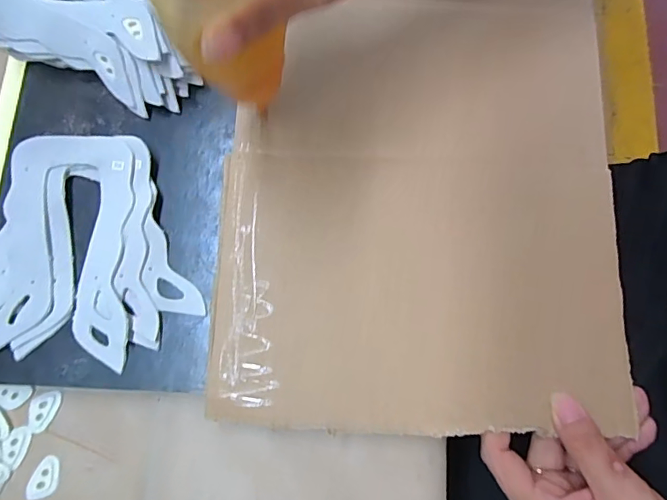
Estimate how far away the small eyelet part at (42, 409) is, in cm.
28.6
